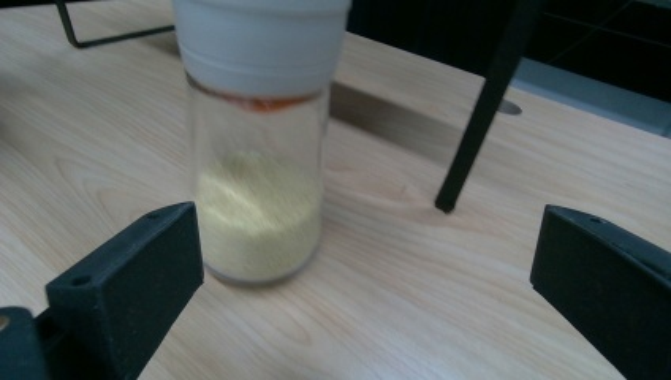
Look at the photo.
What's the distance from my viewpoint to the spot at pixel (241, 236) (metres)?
0.108 meters.

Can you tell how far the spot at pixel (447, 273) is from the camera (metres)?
Its depth is about 0.145 meters.

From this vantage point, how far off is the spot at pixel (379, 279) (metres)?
Approximately 0.137 meters.

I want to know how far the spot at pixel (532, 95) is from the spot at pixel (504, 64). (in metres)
0.237 meters

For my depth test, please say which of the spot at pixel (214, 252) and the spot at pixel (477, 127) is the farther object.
The spot at pixel (477, 127) is deeper.

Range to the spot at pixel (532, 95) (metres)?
Roughly 0.329 meters.

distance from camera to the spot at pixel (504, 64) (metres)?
Its depth is about 0.132 meters.

